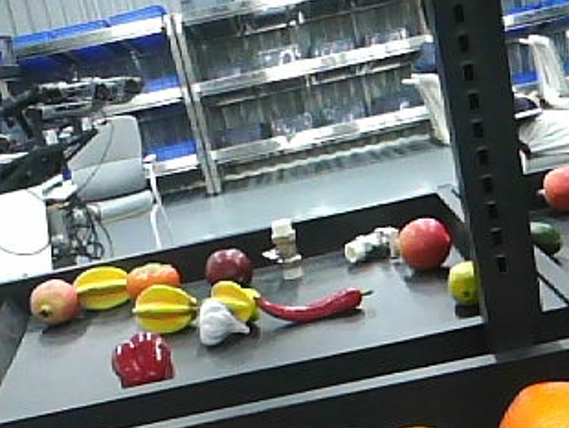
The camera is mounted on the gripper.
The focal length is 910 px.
How much distance separates the camera from pixel (445,234) (m)? No need to be exact. Reply in plain English.
Answer: It's 1.3 m away.
Quick one: depth of pixel (399,287) (m)? No need to be exact. Reply in plain English.
Answer: That's 1.3 m.
Next: depth of pixel (127,265) minus depth of pixel (470,162). (Unit: m) No need to be exact. Reply in plain English.
Answer: About 0.8 m further away.
What's the range from the camera to pixel (472,206) (m)? No need to be exact. Reply in plain English.
Answer: Looks like 0.8 m.
How far does the camera sit from pixel (393,252) (m)? No need to be exact. Reply in plain English.
Answer: Depth: 1.5 m.
